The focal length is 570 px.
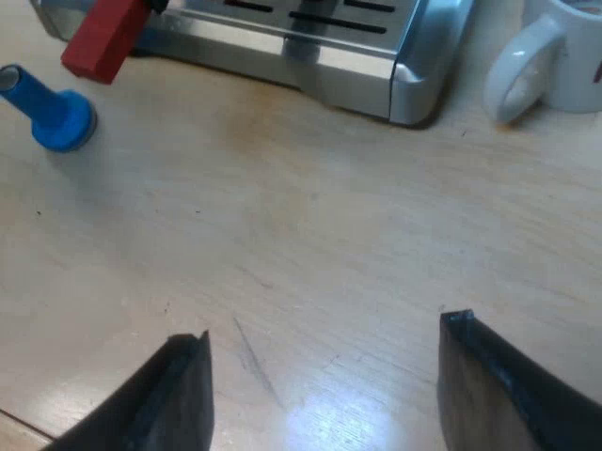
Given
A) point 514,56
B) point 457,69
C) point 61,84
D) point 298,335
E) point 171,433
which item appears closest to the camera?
point 171,433

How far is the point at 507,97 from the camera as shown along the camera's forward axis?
1.180ft

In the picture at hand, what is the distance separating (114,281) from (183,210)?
0.070 metres

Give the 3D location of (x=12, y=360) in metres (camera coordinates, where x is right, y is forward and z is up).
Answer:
(-0.209, 0.408, -0.088)

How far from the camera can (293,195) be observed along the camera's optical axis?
0.399m

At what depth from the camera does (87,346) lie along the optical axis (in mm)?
399

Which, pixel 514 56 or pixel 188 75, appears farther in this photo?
pixel 188 75

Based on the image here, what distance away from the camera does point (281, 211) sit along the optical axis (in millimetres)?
398

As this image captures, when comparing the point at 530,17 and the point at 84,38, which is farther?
the point at 530,17

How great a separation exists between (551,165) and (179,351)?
1.053 ft

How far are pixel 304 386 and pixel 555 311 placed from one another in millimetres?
157

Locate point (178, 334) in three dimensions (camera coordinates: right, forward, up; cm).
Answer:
(-8.8, 38.7, -6.6)

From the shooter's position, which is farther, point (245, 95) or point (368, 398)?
point (245, 95)

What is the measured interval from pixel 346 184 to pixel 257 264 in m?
0.082

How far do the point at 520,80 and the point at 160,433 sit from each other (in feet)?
1.084

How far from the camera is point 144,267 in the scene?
1.336 feet

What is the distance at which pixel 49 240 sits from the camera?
1.413 feet

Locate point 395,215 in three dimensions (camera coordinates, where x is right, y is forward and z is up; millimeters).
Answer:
(57, 379, 13)

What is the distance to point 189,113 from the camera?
43.8 cm

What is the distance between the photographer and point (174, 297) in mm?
396

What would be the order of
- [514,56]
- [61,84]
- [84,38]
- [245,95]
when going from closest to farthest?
[84,38], [514,56], [245,95], [61,84]

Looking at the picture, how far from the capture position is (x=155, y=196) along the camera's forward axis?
16.63 inches

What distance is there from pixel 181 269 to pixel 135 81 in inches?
6.42
